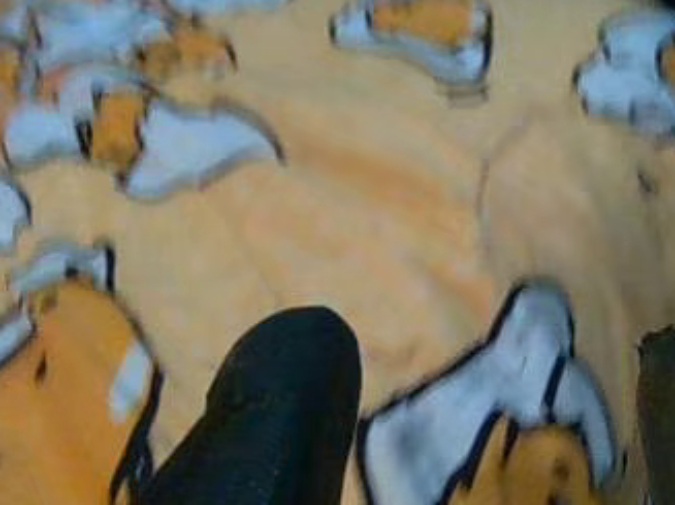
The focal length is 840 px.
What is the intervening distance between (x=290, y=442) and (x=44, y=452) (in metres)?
0.288

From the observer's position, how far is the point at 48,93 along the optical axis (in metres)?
0.645

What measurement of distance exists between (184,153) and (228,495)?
0.474 metres

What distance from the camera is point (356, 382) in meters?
0.100

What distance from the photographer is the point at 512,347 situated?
0.390 meters

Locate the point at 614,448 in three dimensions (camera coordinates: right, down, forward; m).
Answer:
(0.149, 0.106, 0.436)

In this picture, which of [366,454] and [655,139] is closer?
[366,454]

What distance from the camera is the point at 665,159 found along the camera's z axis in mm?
571

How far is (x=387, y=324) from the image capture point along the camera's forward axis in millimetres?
386

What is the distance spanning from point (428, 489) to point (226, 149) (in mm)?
273

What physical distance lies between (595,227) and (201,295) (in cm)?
22.9

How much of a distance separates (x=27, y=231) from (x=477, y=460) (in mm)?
290

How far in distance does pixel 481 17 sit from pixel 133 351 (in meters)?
0.441

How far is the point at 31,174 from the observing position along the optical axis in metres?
0.550

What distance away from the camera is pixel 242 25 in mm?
747

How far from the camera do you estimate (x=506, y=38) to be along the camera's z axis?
648 mm

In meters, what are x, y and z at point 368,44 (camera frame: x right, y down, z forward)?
(0.025, -0.161, 0.659)

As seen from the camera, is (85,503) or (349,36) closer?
(85,503)

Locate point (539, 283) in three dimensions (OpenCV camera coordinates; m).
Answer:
(0.106, 0.016, 0.431)

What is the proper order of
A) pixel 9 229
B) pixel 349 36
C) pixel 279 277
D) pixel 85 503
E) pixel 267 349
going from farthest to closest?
pixel 349 36 → pixel 9 229 → pixel 279 277 → pixel 85 503 → pixel 267 349

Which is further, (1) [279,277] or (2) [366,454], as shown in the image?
(1) [279,277]

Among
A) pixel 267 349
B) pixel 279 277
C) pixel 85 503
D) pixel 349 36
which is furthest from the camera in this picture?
pixel 349 36

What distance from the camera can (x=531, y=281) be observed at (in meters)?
0.428
